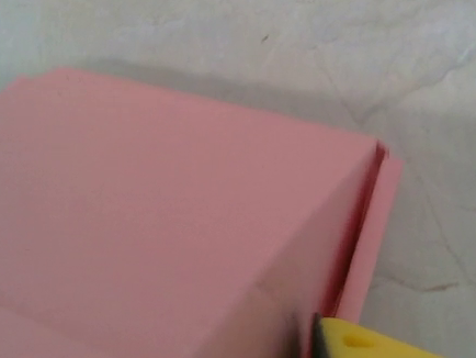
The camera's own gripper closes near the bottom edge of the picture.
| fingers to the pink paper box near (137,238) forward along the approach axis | 1.2 cm. |
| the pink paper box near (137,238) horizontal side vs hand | Left. |
